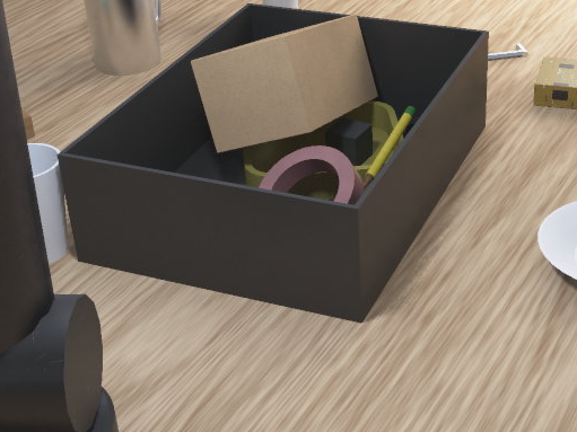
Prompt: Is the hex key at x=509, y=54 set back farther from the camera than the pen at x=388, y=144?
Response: Yes.

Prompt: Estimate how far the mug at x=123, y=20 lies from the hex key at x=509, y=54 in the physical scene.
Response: It's about 50.5 centimetres.

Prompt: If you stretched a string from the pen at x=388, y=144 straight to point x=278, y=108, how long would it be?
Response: approx 12.9 centimetres

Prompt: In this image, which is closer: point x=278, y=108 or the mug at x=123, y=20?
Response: That's point x=278, y=108.

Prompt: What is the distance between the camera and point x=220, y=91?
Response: I'd say 112.2 centimetres.

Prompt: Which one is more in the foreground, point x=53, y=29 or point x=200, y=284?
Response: That's point x=200, y=284.

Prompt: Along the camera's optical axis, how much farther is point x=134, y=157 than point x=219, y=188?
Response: Depth difference is 17.9 centimetres.

